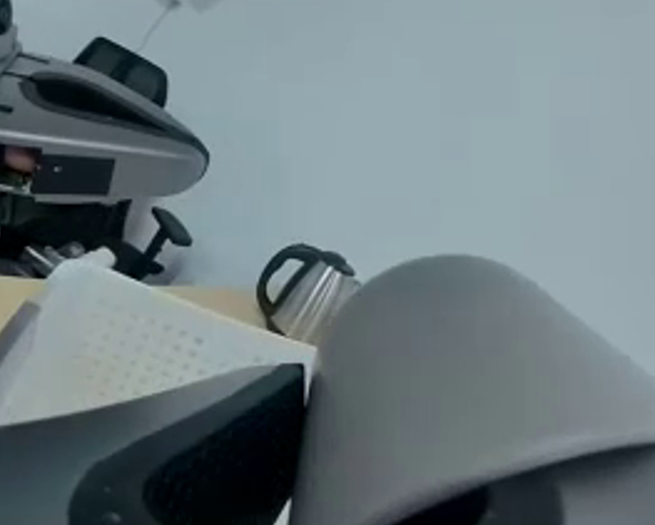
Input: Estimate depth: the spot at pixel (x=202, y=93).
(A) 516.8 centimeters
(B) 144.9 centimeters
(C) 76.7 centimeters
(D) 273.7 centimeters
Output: B
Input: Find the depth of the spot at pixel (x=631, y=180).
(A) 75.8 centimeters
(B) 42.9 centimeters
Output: A
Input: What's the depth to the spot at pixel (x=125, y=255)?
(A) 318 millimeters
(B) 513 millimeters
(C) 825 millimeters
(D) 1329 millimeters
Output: D
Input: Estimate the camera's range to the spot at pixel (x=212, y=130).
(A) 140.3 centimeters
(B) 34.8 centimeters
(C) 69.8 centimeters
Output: A
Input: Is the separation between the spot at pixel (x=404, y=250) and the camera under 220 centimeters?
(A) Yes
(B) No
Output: A
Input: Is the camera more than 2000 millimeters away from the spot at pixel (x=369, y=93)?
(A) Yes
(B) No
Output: B
